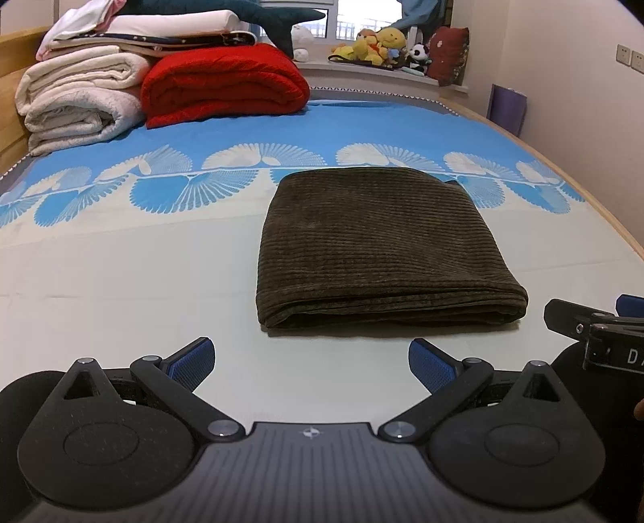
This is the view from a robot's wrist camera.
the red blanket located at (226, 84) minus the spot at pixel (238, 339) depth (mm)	482
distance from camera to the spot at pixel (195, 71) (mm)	722
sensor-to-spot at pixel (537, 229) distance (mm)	501
